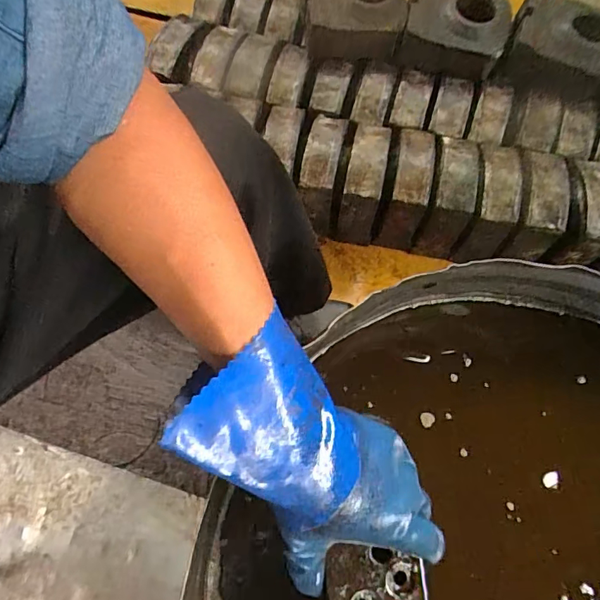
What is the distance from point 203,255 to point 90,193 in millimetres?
72

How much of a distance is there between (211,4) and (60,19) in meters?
0.96

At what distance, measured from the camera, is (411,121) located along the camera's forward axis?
0.85 metres

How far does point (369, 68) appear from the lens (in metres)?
0.90

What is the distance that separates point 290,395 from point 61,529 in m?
0.62

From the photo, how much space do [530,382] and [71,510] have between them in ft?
2.21

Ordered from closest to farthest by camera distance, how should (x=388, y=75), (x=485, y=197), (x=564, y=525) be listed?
(x=564, y=525) → (x=485, y=197) → (x=388, y=75)

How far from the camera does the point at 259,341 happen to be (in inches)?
11.02

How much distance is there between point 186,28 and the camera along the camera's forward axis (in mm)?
924

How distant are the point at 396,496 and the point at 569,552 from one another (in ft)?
0.81

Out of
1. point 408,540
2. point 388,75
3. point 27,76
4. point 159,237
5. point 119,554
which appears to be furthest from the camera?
point 388,75

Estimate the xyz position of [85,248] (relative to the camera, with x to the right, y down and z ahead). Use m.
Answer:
(-0.155, -0.037, 0.342)

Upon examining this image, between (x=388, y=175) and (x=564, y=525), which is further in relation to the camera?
(x=388, y=175)

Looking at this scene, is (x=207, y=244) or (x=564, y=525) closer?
(x=207, y=244)

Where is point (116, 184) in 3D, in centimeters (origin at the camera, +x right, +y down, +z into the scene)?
(-10.2, -6.4, 26.2)

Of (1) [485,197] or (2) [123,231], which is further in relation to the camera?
(1) [485,197]

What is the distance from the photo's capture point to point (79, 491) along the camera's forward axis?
0.73 metres

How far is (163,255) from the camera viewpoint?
0.27m

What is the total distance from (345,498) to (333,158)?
0.64 meters

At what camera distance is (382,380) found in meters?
0.50

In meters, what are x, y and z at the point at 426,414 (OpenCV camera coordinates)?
(0.132, 0.119, 0.489)

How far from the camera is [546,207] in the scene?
768mm

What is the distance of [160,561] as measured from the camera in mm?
702
